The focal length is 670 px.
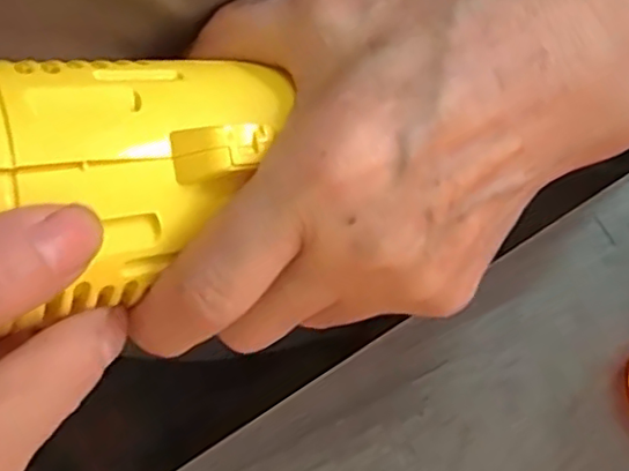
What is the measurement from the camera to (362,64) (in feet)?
0.48

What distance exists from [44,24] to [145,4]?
0.02 metres

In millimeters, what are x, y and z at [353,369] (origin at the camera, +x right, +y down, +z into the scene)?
(16, 51, 266)

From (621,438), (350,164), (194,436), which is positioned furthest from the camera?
(194,436)

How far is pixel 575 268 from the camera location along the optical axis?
10.11 inches

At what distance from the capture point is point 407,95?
0.14 meters

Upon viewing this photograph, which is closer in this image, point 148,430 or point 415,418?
point 415,418

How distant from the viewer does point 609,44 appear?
152mm

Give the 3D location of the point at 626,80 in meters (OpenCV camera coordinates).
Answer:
(0.078, -0.038, 0.157)

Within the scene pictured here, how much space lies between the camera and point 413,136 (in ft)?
0.46

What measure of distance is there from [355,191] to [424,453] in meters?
0.15

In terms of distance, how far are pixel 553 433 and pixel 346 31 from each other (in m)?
0.17

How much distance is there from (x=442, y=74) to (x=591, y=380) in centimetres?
15.5

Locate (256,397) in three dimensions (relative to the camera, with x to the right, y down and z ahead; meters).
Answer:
(-0.030, 0.085, 0.380)

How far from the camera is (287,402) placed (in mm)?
266

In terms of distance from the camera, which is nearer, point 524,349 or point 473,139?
point 473,139

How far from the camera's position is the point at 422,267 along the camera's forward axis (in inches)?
5.94

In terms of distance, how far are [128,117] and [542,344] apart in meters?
0.18

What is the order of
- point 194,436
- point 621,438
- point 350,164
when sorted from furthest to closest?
1. point 194,436
2. point 621,438
3. point 350,164

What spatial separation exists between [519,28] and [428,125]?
0.117ft

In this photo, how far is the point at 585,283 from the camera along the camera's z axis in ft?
0.83

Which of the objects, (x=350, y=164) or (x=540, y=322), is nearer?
(x=350, y=164)

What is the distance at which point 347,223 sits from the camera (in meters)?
0.14
